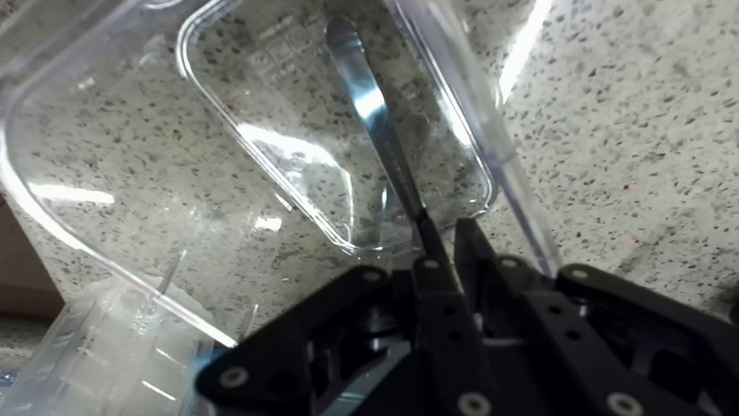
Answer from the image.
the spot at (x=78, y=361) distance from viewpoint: 9 inches.
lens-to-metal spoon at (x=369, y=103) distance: 7 inches.
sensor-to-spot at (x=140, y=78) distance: 7 inches.
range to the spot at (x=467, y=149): 8 inches.
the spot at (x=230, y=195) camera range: 9 inches.
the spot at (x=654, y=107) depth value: 7 inches.
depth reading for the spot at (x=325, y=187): 9 inches.
